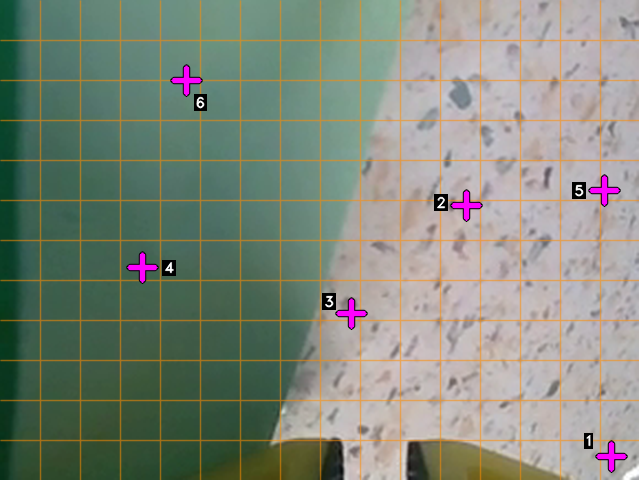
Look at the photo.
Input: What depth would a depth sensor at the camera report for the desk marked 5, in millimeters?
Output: 139 millimetres
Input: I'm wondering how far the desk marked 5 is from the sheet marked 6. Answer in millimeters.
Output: 92 millimetres
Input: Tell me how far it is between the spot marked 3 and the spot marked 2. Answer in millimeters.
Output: 22 millimetres
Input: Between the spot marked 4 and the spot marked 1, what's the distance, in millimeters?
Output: 153 millimetres
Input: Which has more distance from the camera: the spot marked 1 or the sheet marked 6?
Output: the spot marked 1
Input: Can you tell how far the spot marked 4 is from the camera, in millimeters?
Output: 72 millimetres
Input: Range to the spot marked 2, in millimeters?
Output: 111 millimetres
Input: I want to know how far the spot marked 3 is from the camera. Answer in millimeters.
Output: 102 millimetres
